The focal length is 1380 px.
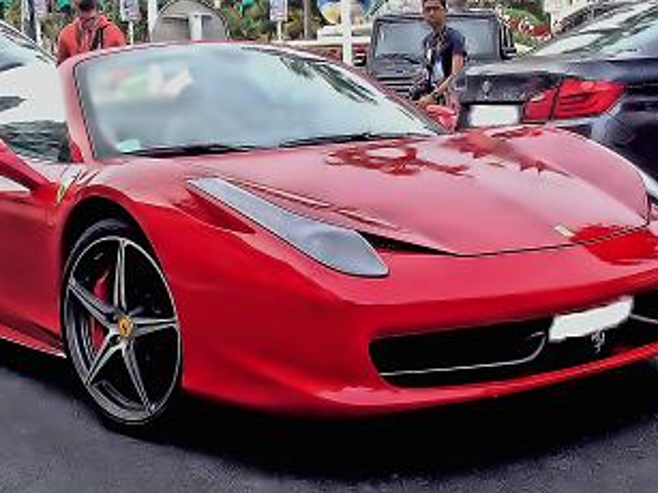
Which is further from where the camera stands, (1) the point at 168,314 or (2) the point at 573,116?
(2) the point at 573,116

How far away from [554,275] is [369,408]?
0.63 m

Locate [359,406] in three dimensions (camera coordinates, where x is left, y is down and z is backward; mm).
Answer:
(-79, 418, -3612)

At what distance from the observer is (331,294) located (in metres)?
3.56

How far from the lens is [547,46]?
24.6ft

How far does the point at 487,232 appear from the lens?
3.83 metres

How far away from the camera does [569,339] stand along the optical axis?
3808 millimetres

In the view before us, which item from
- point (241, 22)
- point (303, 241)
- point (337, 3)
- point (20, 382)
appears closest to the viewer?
point (303, 241)

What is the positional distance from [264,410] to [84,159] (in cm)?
115

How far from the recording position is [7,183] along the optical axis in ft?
15.6

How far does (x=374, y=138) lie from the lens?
15.3ft

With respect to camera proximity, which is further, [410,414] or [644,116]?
[644,116]

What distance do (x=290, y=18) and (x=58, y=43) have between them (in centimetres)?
6381

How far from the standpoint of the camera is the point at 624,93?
658cm

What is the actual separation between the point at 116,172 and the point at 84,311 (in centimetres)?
49

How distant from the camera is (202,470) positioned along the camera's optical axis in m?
3.80

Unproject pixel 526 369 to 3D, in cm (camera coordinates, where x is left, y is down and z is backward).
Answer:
(-54, 34, -377)

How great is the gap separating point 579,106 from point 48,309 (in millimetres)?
3054

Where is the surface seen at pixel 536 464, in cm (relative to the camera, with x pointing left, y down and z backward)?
(-56, 59, -371)

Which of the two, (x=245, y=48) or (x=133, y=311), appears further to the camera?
(x=245, y=48)

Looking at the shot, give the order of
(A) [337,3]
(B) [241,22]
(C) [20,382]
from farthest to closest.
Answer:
1. (B) [241,22]
2. (A) [337,3]
3. (C) [20,382]

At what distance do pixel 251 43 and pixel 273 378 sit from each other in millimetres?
1910

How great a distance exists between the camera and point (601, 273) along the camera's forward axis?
3.84 m
